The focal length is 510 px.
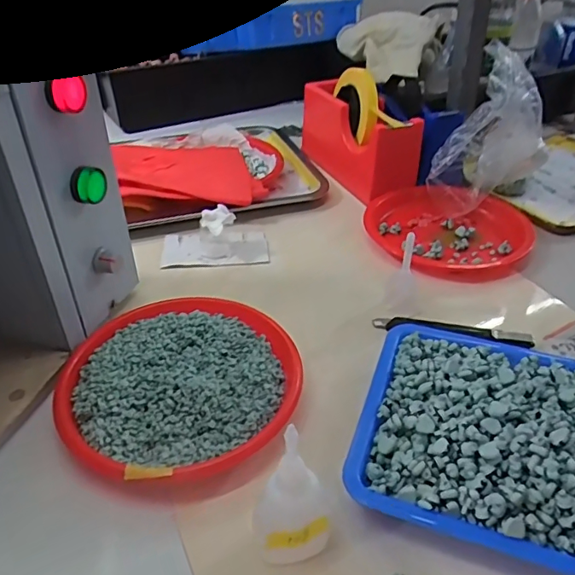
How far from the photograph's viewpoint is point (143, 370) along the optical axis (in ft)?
1.298

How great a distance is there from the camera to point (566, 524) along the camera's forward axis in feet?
0.952

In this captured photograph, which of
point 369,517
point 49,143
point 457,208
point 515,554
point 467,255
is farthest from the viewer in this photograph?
point 457,208

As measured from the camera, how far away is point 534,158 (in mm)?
606

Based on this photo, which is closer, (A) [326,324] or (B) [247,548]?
(B) [247,548]

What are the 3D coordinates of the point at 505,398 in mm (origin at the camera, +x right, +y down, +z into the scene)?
(148, 76, 347)

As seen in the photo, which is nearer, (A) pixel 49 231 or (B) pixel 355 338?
(A) pixel 49 231

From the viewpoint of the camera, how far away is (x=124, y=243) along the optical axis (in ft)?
1.522

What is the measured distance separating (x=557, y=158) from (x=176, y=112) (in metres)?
0.710

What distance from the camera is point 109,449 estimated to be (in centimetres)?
35.1

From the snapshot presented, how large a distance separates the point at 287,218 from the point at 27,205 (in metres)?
0.322

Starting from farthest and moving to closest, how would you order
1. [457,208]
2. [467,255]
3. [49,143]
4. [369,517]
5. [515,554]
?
[457,208] → [467,255] → [49,143] → [369,517] → [515,554]

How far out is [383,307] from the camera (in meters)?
0.482

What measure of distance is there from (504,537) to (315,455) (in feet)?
0.407

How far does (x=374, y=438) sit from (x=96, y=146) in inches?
12.08

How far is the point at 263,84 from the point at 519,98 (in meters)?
0.535

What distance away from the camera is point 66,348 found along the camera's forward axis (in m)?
0.420

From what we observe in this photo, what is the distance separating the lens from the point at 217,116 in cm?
101.9

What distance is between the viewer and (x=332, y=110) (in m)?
0.679

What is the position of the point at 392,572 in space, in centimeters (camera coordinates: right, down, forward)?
(6.1, 16.5, 29.7)

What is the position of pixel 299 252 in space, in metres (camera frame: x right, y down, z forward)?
(0.014, -0.038, 0.559)

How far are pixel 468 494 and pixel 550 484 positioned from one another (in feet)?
0.153

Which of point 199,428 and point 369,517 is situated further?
point 199,428
